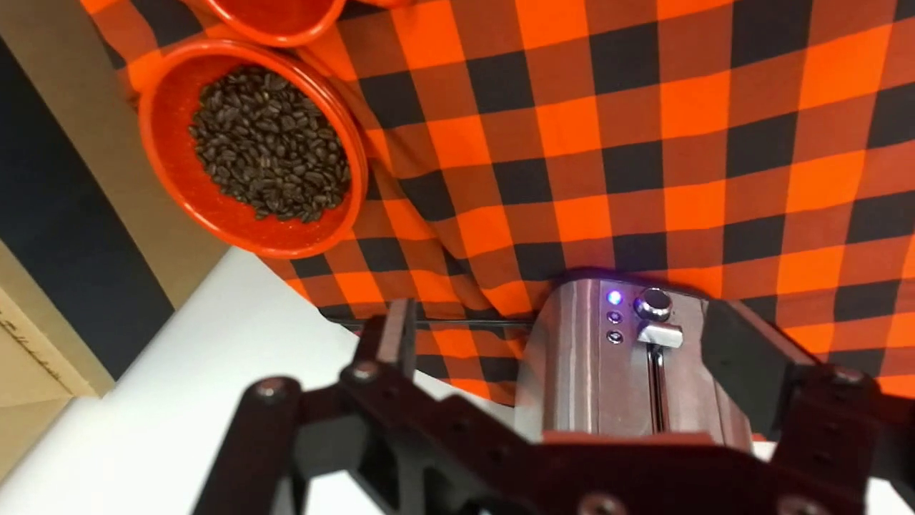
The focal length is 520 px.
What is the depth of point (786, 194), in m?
0.360
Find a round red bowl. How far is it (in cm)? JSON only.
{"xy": [169, 146], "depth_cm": 39.2}
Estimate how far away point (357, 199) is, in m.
0.366
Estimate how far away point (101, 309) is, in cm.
80.4
